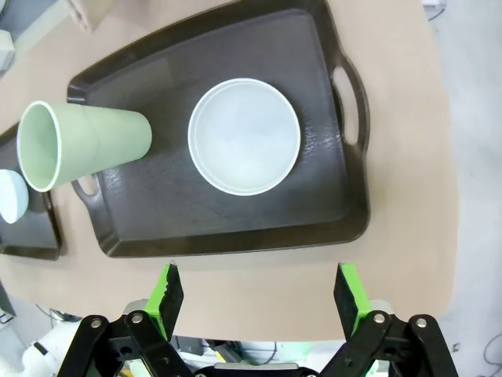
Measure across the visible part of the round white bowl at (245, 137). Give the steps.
True span ≈ 11.7 cm
Opposite edges: (243, 78), (243, 195)
Apparent span = 195 - 78 = 117 px
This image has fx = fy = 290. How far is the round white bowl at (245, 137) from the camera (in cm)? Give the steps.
Distance = focal length * true span / apparent span = 290 * 11.7 / 117 = 29.0 cm
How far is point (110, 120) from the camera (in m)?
0.280
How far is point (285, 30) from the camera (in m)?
0.286
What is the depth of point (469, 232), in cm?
100.5
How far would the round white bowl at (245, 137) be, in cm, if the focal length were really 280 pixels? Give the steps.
Distance = focal length * true span / apparent span = 280 * 11.7 / 117 = 28.0 cm
